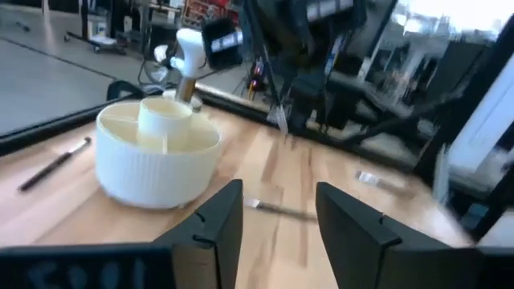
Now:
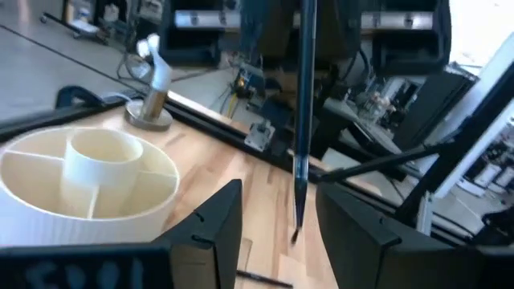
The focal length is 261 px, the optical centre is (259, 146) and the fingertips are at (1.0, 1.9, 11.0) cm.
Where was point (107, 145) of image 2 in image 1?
[166, 108]
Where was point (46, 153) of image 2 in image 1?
[125, 115]
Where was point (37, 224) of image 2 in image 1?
[129, 157]
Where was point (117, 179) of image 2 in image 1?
[177, 130]
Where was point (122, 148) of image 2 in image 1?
[178, 109]
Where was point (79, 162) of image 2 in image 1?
[149, 118]
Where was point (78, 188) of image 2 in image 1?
[150, 137]
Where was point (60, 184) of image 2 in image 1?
[137, 137]
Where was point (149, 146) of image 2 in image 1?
[194, 113]
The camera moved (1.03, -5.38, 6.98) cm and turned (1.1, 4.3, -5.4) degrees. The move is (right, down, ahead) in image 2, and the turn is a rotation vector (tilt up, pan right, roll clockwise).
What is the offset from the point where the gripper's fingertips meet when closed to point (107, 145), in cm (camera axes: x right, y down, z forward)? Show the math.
Match in image 1: (166, 108)
Lens distortion: small
With the camera's turn undone = (166, 108) rotated by (-1.1, -4.3, 5.4) degrees = (148, 102)
Disparity in y = 102 - 145 = -43 px
Pixels from centre = 102 - 146 = -44 px
Depth = (focal length * move down - pixels from centre * move ahead) / disparity = (261 * (-5.38) - (-44) * 6.98) / (-43) = (-1404.18 - (-307.12)) / (-43) = -1097.06 / (-43) = 25.5 cm
Right of the camera: about -15.0 cm
Down from the camera: about -0.1 cm
Offset = (right, down, depth) - fingertips = (-15.0, -0.1, 25.5) - (1.0, 1.9, 11.0) = (-16.0, -2.0, 14.5) cm
If I closed now, would that point be between the fingertips? no
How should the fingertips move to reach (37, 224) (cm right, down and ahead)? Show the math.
Match in image 1: (129, 157)
Lens distortion: small
With the camera's turn undone = (129, 157) rotated by (-1.1, -4.3, 5.4) degrees = (103, 149)
Disparity in y = 149 - 224 = -75 px
Pixels from centre = 149 - 146 = 3 px
Depth = (focal length * move down - pixels from centre * move ahead) / disparity = (261 * (-5.38) - 3 * 6.98) / (-75) = (-1404.18 - 20.94) / (-75) = -1425.12 / (-75) = 19.0 cm
Right of the camera: about -16.4 cm
Down from the camera: about 5.7 cm
Offset = (right, down, depth) - fingertips = (-16.4, 5.7, 19.0) - (1.0, 1.9, 11.0) = (-17.4, 3.8, 8.0) cm
If I closed now, would that point be between the fingertips? no
